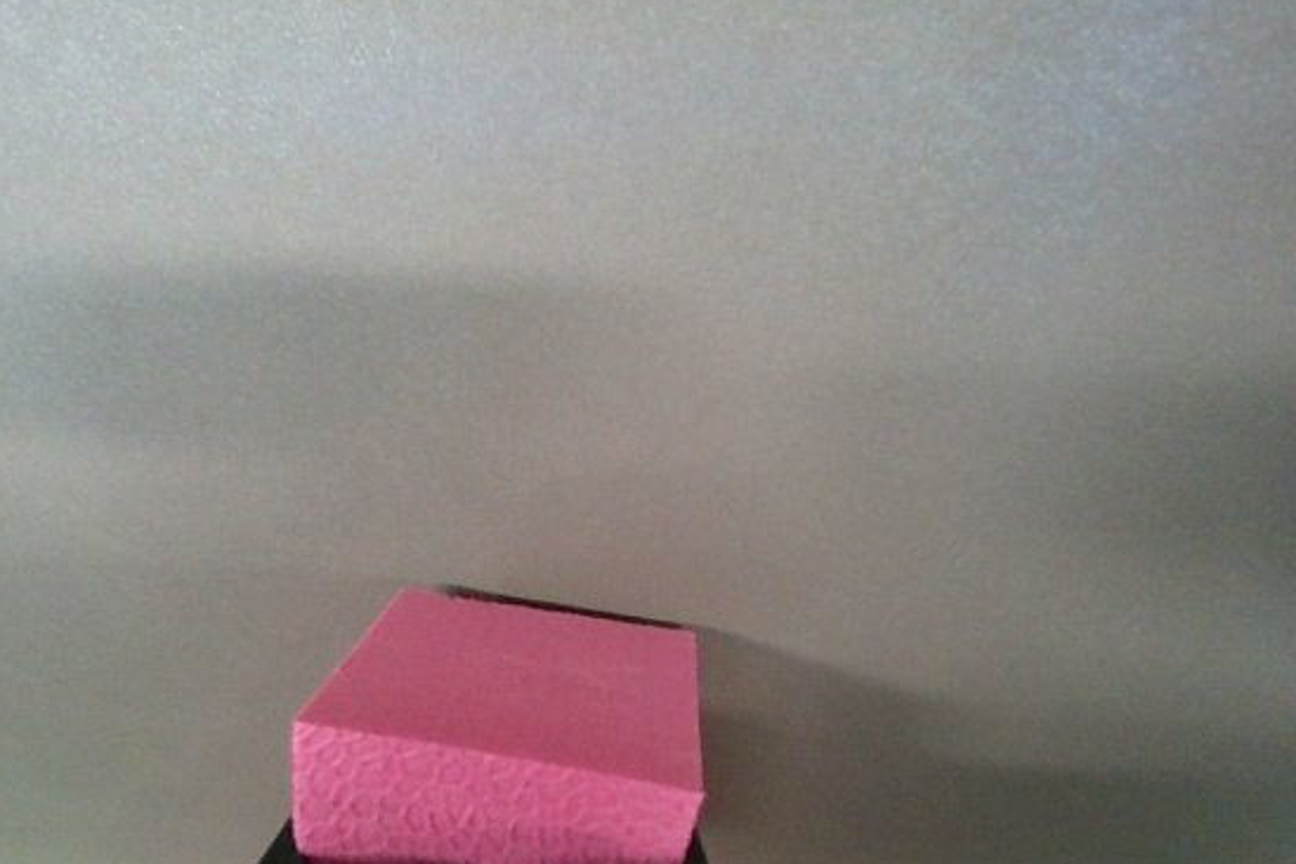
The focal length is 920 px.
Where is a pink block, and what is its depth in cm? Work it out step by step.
Location: (485, 735)
Opposite edges: (299, 718), (697, 749)
Size in the image = √((697 - 299)² + (749 - 718)²) = 399 px
Physical size ≈ 5.9 cm
Distance = focal length · physical size / size in the image = 920 · 5.9 / 399 = 13.6 cm
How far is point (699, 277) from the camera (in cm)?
16.1
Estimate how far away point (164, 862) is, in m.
0.234
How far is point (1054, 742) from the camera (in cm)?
17.9
